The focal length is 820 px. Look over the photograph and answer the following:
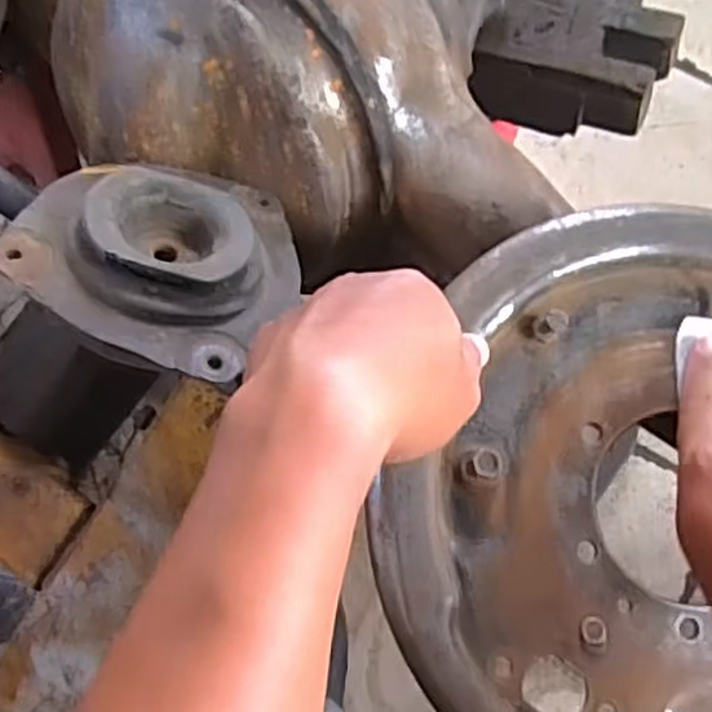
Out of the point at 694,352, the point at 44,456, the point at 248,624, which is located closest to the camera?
the point at 248,624

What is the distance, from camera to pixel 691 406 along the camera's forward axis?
1.287 feet

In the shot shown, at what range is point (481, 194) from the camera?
1.494 ft

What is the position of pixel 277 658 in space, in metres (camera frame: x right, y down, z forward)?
(-0.023, 0.086, 0.225)

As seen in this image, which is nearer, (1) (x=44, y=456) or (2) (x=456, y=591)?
(2) (x=456, y=591)

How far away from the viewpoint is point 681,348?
1.374 ft

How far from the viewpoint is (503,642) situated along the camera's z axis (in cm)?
36.5

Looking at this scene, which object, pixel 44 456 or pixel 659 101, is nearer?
pixel 44 456

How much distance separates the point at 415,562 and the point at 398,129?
0.224 meters

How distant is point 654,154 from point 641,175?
2.8 centimetres

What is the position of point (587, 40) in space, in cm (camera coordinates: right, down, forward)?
(17.5, -23.9, 66.3)

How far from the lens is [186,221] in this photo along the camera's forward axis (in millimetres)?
411

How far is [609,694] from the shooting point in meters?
0.367

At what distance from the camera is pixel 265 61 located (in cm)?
41.3

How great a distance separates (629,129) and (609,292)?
0.277 meters

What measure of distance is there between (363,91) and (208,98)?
0.262 feet

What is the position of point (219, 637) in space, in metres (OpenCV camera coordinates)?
(-0.038, 0.077, 0.216)

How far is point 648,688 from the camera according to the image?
0.370 meters

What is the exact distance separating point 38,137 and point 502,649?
61.2 cm

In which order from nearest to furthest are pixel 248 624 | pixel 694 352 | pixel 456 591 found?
1. pixel 248 624
2. pixel 456 591
3. pixel 694 352

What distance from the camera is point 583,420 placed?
40.3cm

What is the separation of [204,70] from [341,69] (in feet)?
0.227

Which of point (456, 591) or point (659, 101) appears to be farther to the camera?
point (659, 101)
